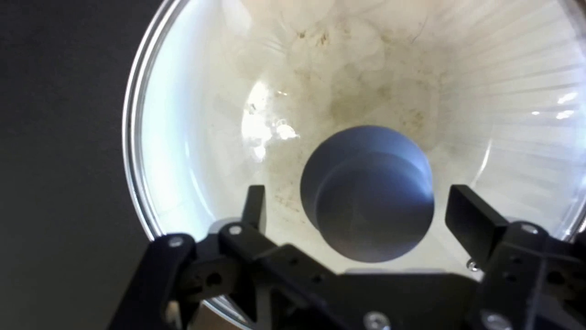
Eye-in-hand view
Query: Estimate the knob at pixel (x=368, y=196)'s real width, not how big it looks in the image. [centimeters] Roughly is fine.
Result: Roughly 6 centimeters
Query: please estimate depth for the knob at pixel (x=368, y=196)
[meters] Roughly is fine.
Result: Roughly 0.15 meters
